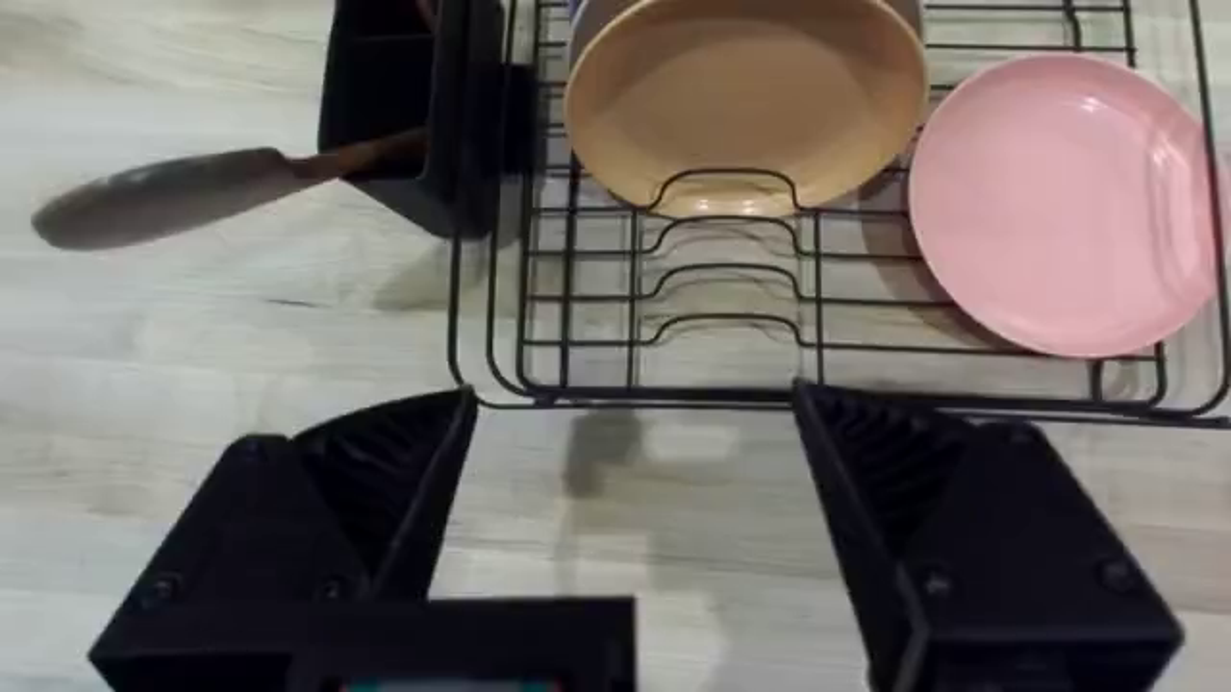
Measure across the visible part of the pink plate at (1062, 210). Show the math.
Physical size ≈ 17.4 cm
Opposite edges: (1062, 56), (1062, 354)
Size in the image = 354 - 56 = 298 px
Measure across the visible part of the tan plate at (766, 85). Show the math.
Physical size ≈ 17.6 cm
Opposite edges: (566, 108), (924, 108)
Size in the image = 924 - 566 = 358 px
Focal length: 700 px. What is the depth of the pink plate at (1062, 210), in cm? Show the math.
Depth = focal length · physical size / size in the image = 700 · 17.4 / 298 = 40.9 cm
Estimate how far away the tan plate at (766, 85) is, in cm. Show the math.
Depth = focal length · physical size / size in the image = 700 · 17.6 / 358 = 34.4 cm
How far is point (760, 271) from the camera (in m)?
0.431
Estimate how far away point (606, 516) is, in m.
0.410
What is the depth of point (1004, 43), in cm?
44.9
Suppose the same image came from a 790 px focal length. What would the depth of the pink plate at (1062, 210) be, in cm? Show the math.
Depth = focal length · physical size / size in the image = 790 · 17.4 / 298 = 46.1 cm
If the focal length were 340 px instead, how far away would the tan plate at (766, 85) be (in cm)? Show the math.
Depth = focal length · physical size / size in the image = 340 · 17.6 / 358 = 16.7 cm
